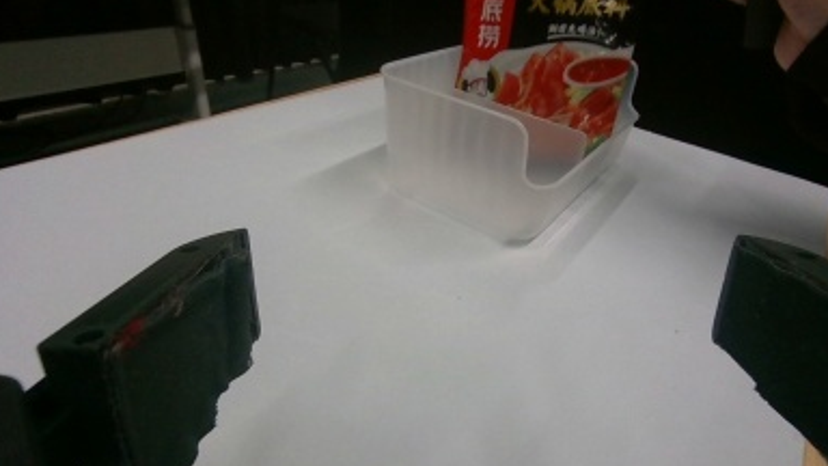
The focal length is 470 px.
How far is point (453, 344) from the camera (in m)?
0.250
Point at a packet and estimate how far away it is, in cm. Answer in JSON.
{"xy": [548, 22], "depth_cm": 37.3}
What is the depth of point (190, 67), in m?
1.663
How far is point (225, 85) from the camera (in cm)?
232.1
